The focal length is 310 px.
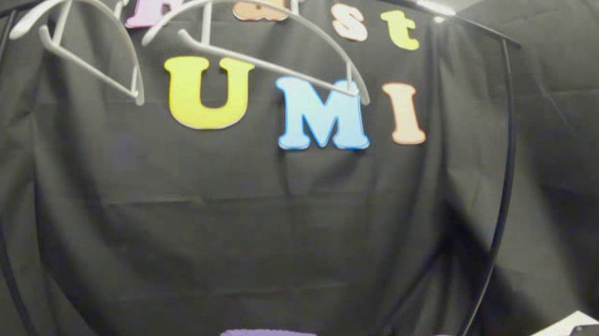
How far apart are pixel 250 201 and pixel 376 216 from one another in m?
0.482

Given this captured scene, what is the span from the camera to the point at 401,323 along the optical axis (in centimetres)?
127.4

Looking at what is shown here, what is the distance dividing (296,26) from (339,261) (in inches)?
40.16

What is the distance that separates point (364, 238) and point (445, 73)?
912mm

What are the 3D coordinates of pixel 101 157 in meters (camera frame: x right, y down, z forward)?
(-0.658, -0.052, 0.862)

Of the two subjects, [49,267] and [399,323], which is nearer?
[49,267]

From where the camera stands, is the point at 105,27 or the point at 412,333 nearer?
the point at 105,27

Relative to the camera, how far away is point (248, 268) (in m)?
0.994

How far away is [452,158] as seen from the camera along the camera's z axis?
1.155m

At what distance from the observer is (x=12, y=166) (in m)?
0.662

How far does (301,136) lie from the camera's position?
1.064 metres

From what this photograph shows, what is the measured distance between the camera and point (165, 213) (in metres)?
0.922

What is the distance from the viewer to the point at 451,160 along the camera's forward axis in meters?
1.155

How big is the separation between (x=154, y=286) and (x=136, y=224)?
26.3 cm

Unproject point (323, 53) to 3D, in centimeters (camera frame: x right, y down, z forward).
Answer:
(10.3, -49.2, 107.4)

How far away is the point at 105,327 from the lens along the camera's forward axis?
32.87 inches

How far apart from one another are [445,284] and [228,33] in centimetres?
147.7

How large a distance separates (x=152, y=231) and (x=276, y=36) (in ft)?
3.028

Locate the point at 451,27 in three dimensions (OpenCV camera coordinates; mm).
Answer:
(791, -804, 1235)

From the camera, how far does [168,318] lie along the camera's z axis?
2.987ft

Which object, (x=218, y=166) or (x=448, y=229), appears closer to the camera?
(x=218, y=166)
